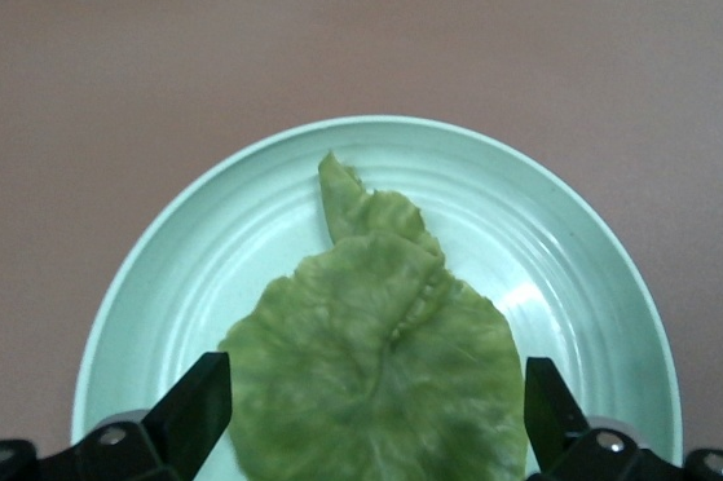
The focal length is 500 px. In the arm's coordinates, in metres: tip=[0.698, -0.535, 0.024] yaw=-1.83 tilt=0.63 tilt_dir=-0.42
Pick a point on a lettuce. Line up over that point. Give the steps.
Lettuce: pixel (382, 367)
Spot straight below the gripper: (376, 387)
Gap right in the image ≈ 0.001 m
Gap up in the image ≈ 0.007 m
Image right, in the arm's axes = (cos(yaw), sin(yaw)) = (cos(-1.83), sin(-1.83)) = (-0.256, -0.967)
Image up, in the arm's axes = (-sin(yaw), cos(yaw)) = (0.967, -0.256)
Move = gap right · image right + gap up · image up = 0.001 · (-0.256, -0.967) + 0.007 · (0.967, -0.256) = (0.007, -0.003) m
New position = tip + move = (0.698, -0.535) + (0.007, -0.003) = (0.705, -0.538) m
Distance to move = √(0.007² + (-0.003)²) = 0.008 m
Lined up to begin with (within 0.02 m)? 0.008 < 0.02, so yes
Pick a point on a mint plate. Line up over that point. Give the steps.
Mint plate: pixel (574, 226)
Spot straight below the gripper: (376, 387)
Gap right in the image ≈ 0.079 m
Gap up in the image ≈ 0.061 m
Image right, in the arm's axes = (cos(yaw), sin(yaw)) = (cos(-1.83), sin(-1.83)) = (-0.256, -0.967)
Image up, in the arm's axes = (-sin(yaw), cos(yaw)) = (0.967, -0.256)
Move = gap right · image right + gap up · image up = 0.079 · (-0.256, -0.967) + 0.061 · (0.967, -0.256) = (0.039, -0.092) m
New position = tip + move = (0.698, -0.535) + (0.039, -0.092) = (0.737, -0.627) m
Distance to move = √(0.039² + (-0.092)²) = 0.100 m
Lined up to begin with (within 0.02 m)? 0.100 ≥ 0.02, so no
